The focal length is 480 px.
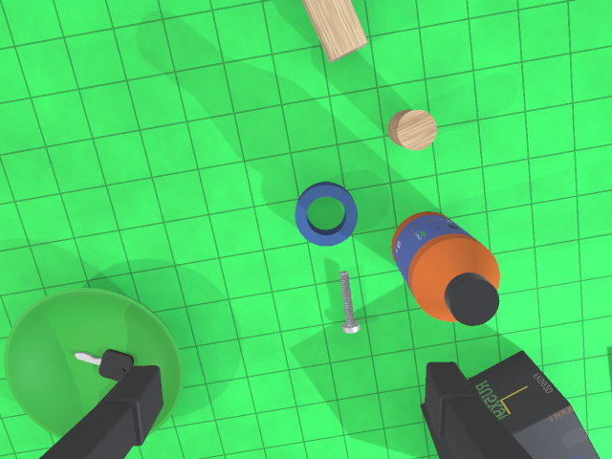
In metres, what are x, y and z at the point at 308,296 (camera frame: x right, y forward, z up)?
(0.002, 0.420, -0.059)

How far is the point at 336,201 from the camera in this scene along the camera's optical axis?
0.399 meters

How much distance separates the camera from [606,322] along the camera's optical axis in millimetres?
422

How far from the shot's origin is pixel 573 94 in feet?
1.231

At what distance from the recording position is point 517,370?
0.409 metres

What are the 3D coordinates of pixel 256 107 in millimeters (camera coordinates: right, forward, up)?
(-39, 382, 97)

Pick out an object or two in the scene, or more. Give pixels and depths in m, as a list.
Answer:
- block (336,27): 0.341 m
- box (527,411): 0.364 m
- bottle (447,269): 0.301 m
- cylinder (412,129): 0.341 m
- bowl (93,332): 0.426 m
- bolt (348,305): 0.410 m

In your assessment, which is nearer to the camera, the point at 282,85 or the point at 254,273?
the point at 282,85

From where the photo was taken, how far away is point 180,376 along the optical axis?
40.3cm

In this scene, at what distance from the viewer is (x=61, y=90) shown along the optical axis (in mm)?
382

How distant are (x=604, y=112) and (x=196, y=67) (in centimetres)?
32.9

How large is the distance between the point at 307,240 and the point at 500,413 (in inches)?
8.28

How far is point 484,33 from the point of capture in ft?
1.200

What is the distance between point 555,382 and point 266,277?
286mm

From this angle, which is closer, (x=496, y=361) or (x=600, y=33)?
(x=600, y=33)

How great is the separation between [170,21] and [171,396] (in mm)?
307

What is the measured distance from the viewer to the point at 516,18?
14.28 inches
